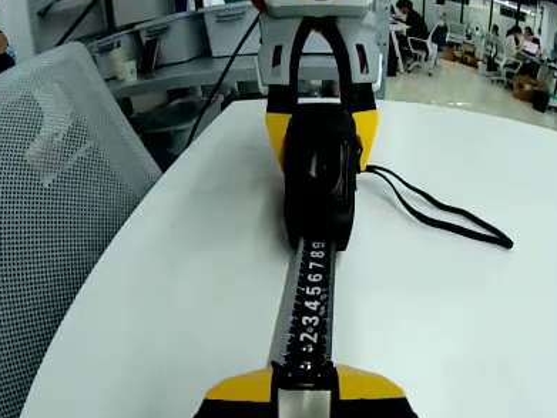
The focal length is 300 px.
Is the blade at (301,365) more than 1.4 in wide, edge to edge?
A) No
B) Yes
A)
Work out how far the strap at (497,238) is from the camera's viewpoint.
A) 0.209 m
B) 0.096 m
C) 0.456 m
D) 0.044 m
A)
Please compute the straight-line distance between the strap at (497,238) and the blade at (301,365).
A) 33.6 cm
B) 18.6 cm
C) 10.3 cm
B)
